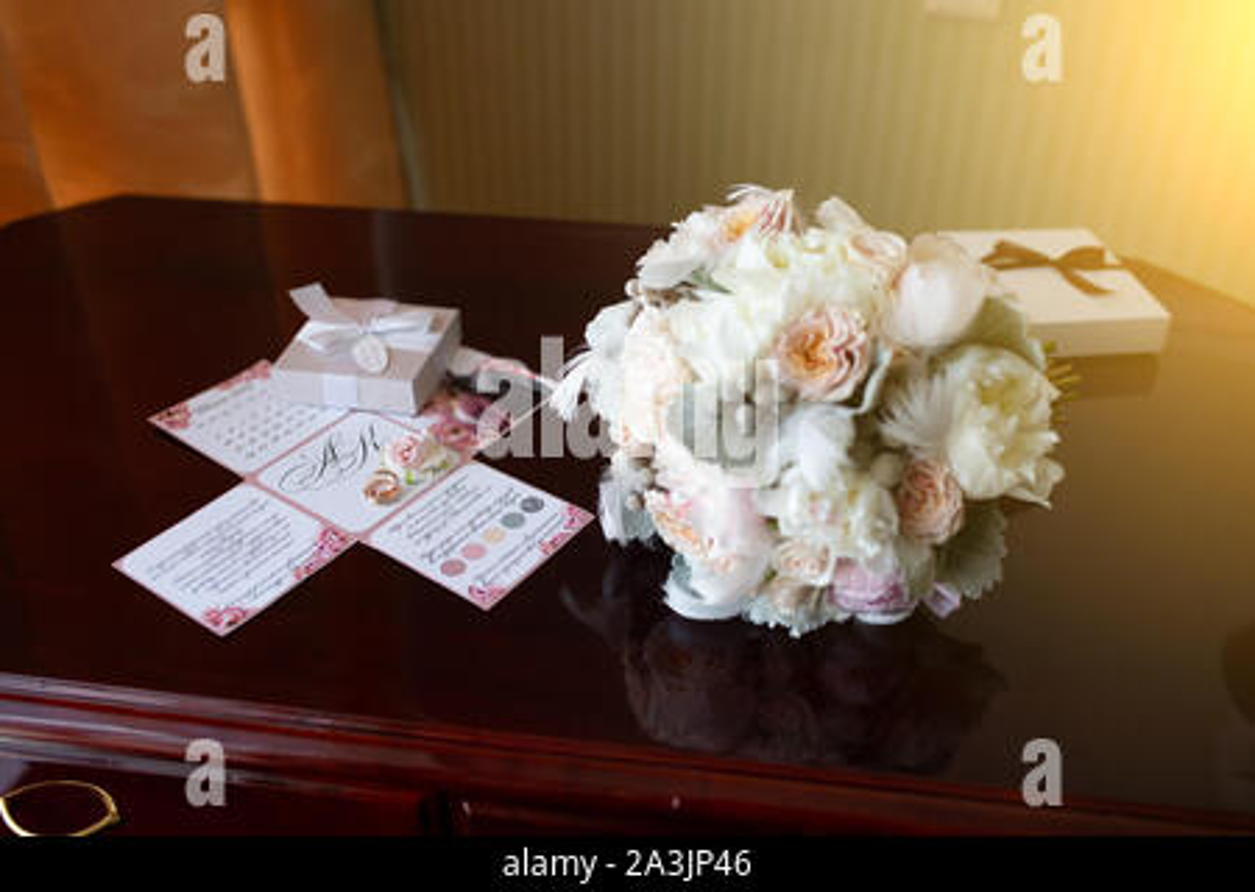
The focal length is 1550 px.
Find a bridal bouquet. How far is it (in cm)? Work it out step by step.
Position in the image: (815, 416)
Edges: (587, 338), (1055, 483)
Size in the image = sqrt((1055 - 587)^2 + (483 - 338)^2) = 490 px
Physical size ≈ 24.4 cm
Depth = focal length * physical size / size in the image = 1550 * 24.4 / 490 = 77.2 cm
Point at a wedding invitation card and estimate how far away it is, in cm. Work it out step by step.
Position in the image: (333, 503)
Edges: (115, 564), (578, 508)
Size in the image = sqrt((578 - 115)^2 + (564 - 508)^2) = 466 px
Physical size ≈ 27.4 cm
Depth = focal length * physical size / size in the image = 1550 * 27.4 / 466 = 91.1 cm
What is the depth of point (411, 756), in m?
0.78
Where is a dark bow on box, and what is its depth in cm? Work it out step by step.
Position in the image: (1058, 263)
Edges: (985, 255), (1119, 268)
Size in the image = sqrt((1119 - 985)^2 + (268 - 255)^2) = 135 px
Physical size ≈ 9.5 cm
Depth = focal length * physical size / size in the image = 1550 * 9.5 / 135 = 109.1 cm
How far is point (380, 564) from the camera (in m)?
0.88
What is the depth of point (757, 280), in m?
0.77
